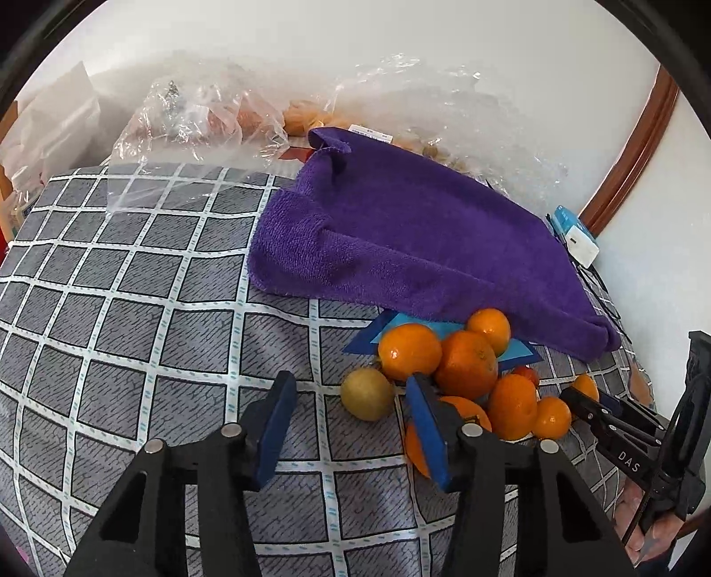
1. I want to know how far the yellow-green fruit located at column 368, row 394 is from the camera.
Options: 21 centimetres | 12 centimetres | 37 centimetres
12 centimetres
2. Please give distance of the purple towel located at column 400, row 231 from the yellow-green fruit located at column 368, row 394.
Options: 23 centimetres | 10 centimetres | 15 centimetres | 36 centimetres
15 centimetres
3. How far would I have to move to get from the surface at column 313, row 367 to the surface at column 492, row 201 in a straight line?
Options: 32 centimetres | 46 centimetres
32 centimetres
4. What is the depth value of the surface at column 492, row 201?
Options: 31 centimetres | 20 centimetres
31 centimetres
5. In this picture, how far from the camera is the purple towel located at column 400, row 231?
Options: 22 centimetres | 11 centimetres
22 centimetres
6. How far back from the lens is the grey checked cloth located at column 133, row 311?
Options: 24 centimetres | 113 centimetres | 53 centimetres | 11 centimetres
11 centimetres
7. When you look at this picture and think about how far things are from the camera, which would you say is nearer, the surface at column 255, row 436 or the surface at column 266, row 195?
Options: the surface at column 255, row 436 | the surface at column 266, row 195
the surface at column 255, row 436
8. How far away does the surface at column 432, row 323 sit from the point where this was shot?
Options: 17 centimetres | 9 centimetres
17 centimetres
